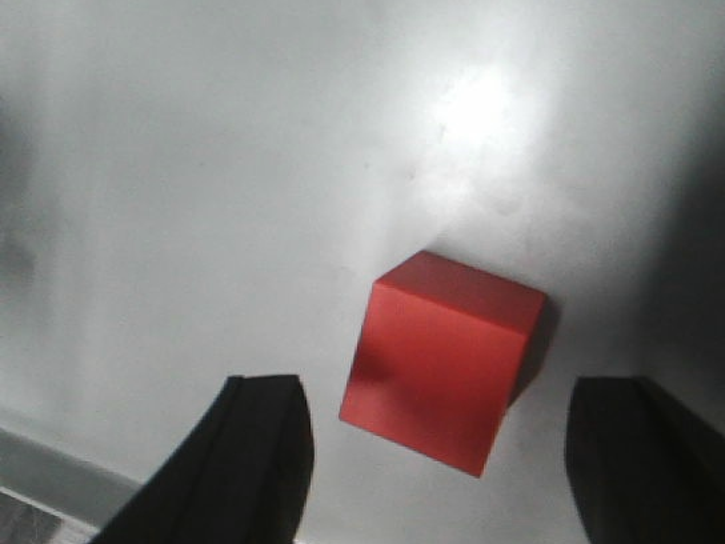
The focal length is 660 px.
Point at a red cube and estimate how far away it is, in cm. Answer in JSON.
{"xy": [448, 326], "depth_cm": 14.1}
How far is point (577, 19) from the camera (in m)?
0.148
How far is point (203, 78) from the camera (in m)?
0.180
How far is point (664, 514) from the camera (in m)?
0.079
